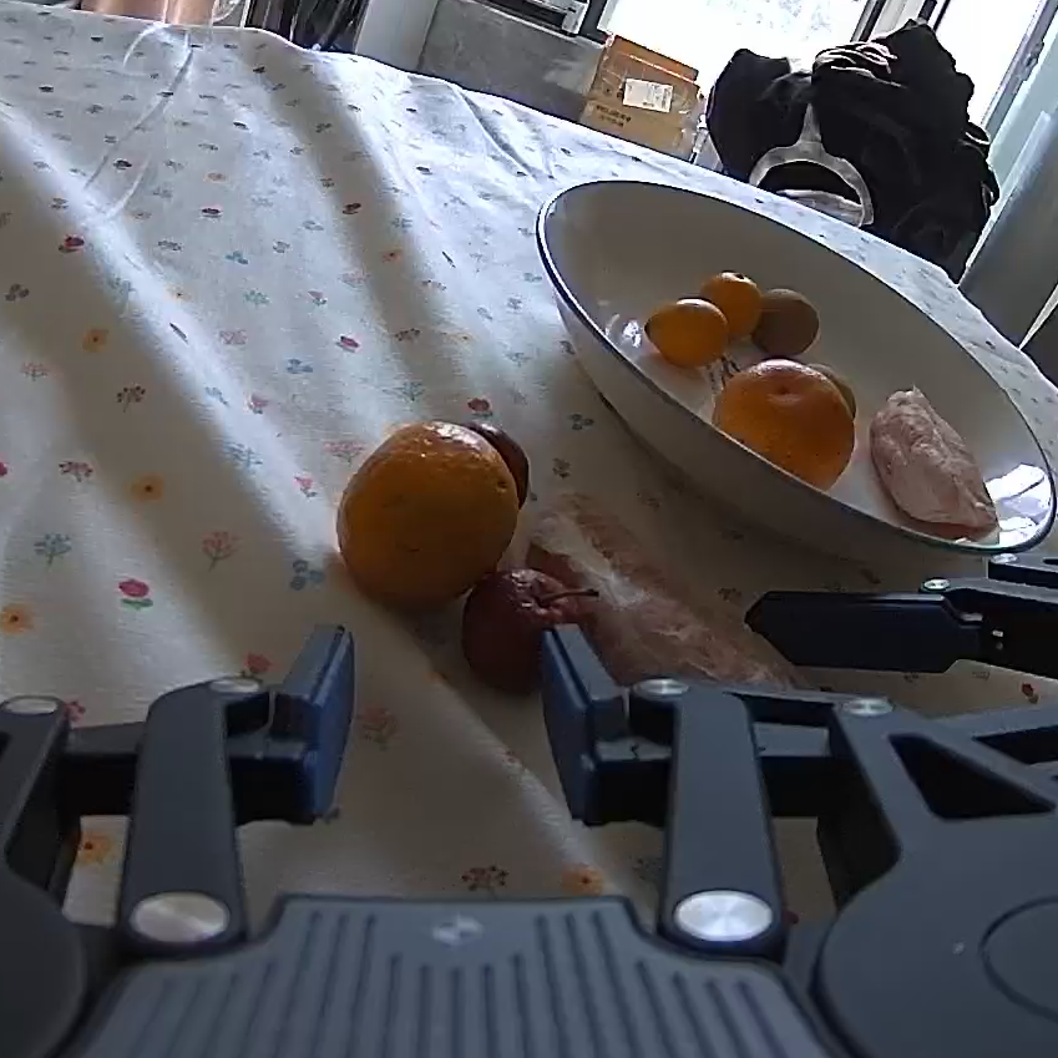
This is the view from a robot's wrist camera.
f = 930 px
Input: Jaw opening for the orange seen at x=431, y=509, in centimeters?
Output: about 4cm
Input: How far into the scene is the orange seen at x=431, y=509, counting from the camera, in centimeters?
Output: about 18cm
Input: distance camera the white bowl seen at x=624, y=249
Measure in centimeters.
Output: about 34cm
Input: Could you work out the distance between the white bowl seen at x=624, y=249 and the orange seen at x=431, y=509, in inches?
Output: about 7in
